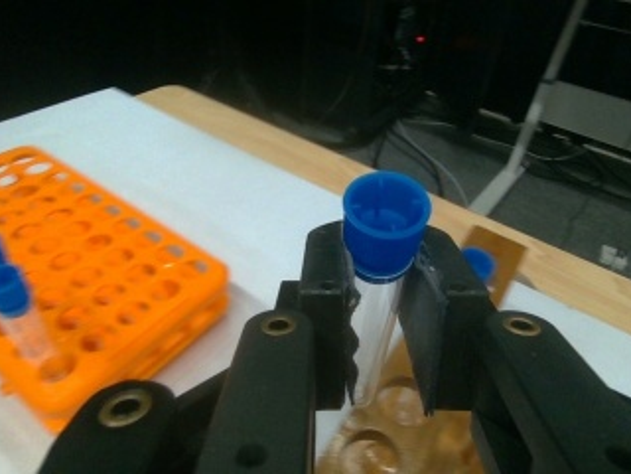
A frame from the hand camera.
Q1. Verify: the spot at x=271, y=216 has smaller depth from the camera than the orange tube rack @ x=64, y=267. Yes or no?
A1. No

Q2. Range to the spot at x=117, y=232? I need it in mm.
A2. Its depth is about 301 mm.

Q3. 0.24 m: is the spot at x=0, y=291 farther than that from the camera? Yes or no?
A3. No

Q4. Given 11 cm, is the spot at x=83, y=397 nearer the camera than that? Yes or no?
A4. No

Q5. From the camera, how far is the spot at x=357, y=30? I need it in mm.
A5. 1401 mm from the camera.

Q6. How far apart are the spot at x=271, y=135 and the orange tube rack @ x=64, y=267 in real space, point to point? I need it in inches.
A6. About 13.2 in apart.

